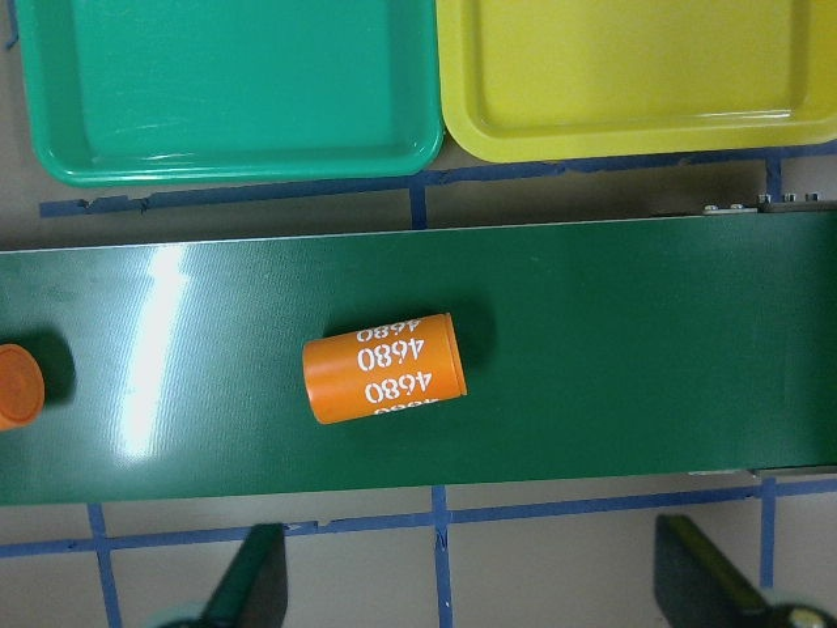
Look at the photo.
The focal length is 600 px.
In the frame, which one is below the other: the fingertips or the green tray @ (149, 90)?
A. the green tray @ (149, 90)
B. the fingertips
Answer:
B.
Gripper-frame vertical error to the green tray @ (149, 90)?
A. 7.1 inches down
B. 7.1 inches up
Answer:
B.
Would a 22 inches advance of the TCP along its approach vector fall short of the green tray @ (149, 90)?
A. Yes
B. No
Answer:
B.
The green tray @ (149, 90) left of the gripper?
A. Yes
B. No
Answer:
A.
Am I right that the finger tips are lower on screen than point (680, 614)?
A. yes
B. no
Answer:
B.
